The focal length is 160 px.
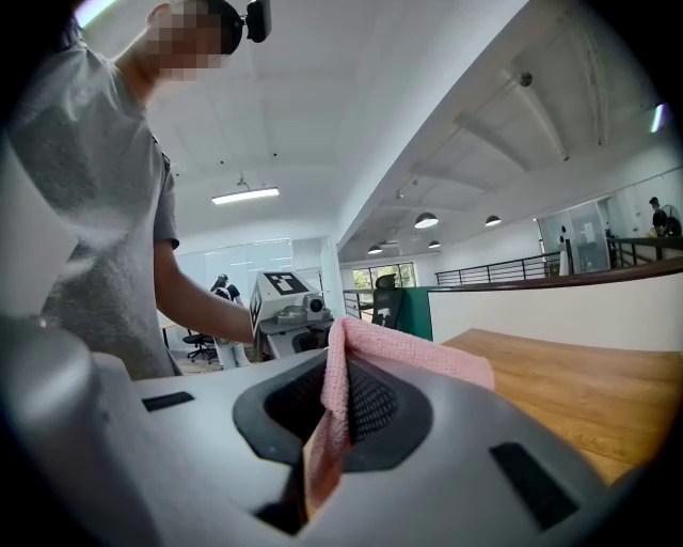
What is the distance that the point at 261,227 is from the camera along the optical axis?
3471mm

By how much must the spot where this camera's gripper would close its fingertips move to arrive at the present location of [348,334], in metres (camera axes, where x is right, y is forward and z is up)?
(0.012, 0.005, 0.007)

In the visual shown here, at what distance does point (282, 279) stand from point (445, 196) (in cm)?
580.1

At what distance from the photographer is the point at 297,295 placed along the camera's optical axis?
208mm

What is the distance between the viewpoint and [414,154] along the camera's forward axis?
1176mm

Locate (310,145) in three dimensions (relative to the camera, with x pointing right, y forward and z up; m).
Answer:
(-0.588, 2.526, 2.314)

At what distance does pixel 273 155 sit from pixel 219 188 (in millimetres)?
1592

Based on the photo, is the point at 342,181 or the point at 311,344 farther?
the point at 342,181

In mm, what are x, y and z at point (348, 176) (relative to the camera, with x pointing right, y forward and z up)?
(117, 2561, 1624)

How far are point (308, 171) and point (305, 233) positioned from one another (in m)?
1.38

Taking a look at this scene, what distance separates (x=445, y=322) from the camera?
94.6 centimetres

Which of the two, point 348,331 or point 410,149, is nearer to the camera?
point 348,331

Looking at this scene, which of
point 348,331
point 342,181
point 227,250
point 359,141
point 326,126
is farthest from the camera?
point 227,250

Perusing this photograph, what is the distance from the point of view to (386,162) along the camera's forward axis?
1409 millimetres

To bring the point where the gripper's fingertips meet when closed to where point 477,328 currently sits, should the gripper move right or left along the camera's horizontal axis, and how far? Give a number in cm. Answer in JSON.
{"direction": "right", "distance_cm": 76.1}

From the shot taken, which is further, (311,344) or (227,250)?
(227,250)

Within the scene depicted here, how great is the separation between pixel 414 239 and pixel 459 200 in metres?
2.19

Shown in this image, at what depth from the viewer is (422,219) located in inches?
121.01

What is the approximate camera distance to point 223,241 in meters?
3.25

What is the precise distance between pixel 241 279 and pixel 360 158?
3.38m

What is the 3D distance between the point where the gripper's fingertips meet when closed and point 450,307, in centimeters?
107.6

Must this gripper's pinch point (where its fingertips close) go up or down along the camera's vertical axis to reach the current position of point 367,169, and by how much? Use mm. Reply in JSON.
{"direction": "up", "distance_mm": 1337}

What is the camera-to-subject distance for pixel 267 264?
3.47 meters

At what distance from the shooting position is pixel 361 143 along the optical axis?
6.093ft

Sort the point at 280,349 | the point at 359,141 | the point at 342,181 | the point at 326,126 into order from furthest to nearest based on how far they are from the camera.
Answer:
1. the point at 342,181
2. the point at 326,126
3. the point at 359,141
4. the point at 280,349

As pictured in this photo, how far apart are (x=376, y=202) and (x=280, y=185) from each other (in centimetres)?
248.3

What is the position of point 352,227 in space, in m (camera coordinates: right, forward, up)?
(0.204, 2.922, 0.807)
